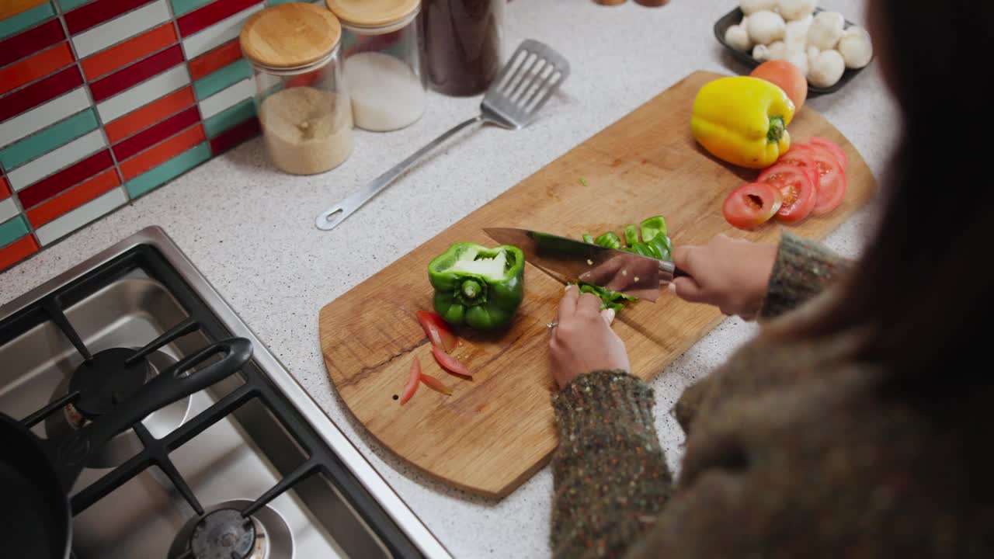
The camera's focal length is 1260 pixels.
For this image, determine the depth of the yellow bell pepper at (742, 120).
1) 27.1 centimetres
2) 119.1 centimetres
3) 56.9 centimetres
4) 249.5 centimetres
2

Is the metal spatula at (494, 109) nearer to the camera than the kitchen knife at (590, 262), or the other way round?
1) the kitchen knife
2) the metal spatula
1

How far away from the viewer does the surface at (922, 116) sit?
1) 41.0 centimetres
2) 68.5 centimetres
2

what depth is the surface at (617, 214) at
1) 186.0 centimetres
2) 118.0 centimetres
2

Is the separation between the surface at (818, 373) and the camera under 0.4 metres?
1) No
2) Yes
1

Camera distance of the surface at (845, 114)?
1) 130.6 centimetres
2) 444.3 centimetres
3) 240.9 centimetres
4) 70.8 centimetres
1

